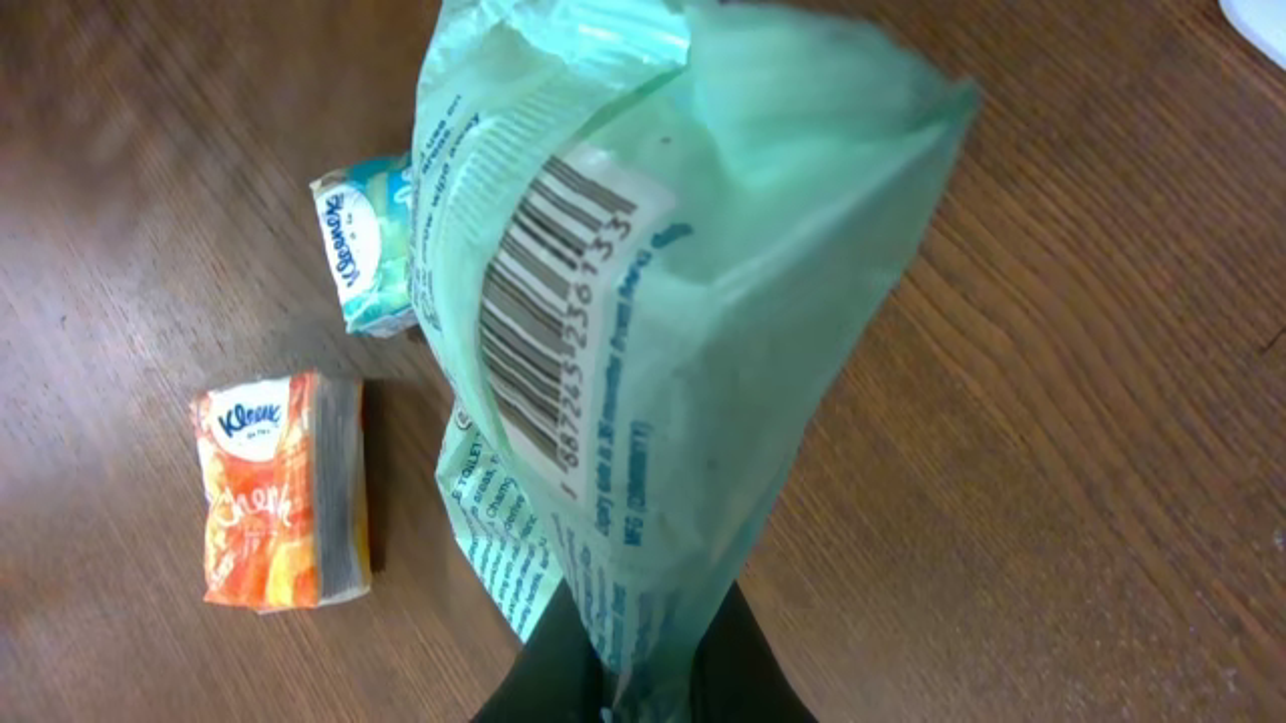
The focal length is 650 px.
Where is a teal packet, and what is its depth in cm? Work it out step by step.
Location: (364, 191)
Edge pixels: (359, 165), (376, 335)
Size in the image = sqrt((376 - 359)^2 + (335 - 165)^2) = 171 px
Actual size: about 5.3 cm
Depth = focal length * actual size / size in the image = 650 * 5.3 / 171 = 20.1 cm
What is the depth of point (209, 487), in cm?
21.6
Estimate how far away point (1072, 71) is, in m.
0.186
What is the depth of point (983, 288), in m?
0.187
